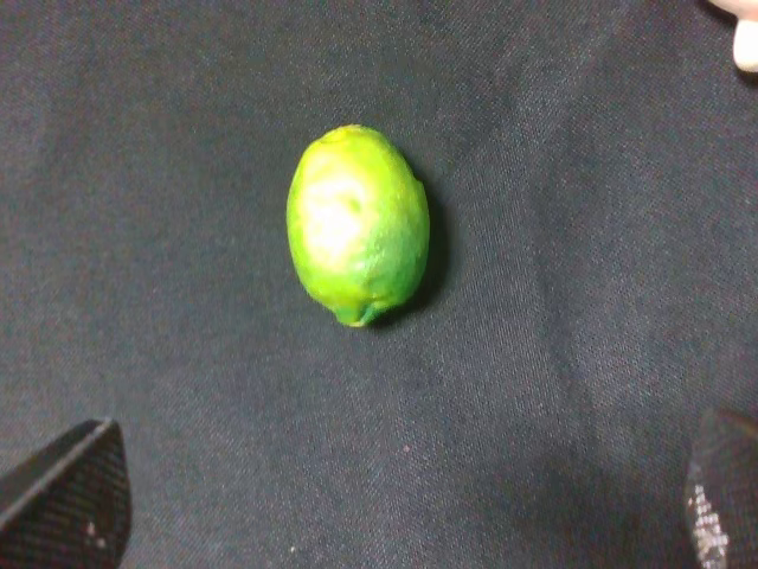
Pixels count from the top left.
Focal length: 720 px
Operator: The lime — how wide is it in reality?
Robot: 61 mm
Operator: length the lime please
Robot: 89 mm
